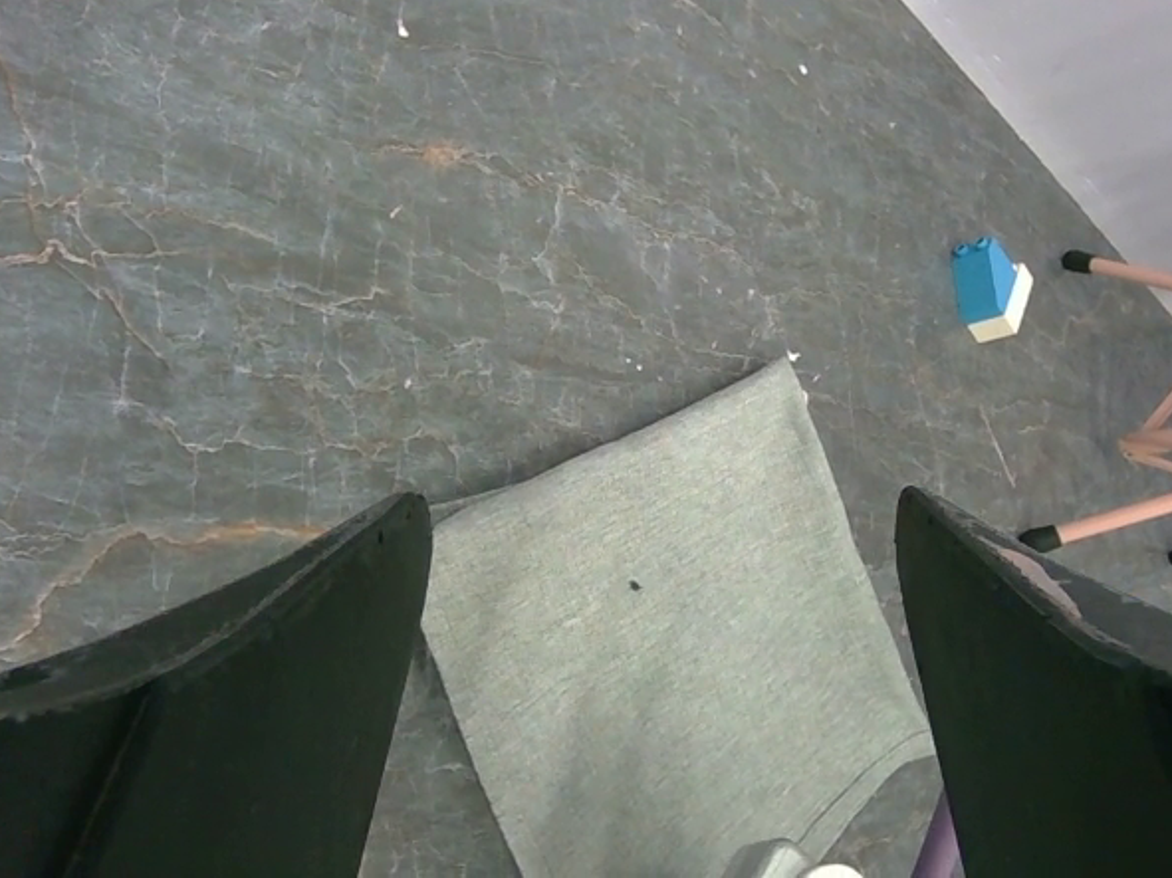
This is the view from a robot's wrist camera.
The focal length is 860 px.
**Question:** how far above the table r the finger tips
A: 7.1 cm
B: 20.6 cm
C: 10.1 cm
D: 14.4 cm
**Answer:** B

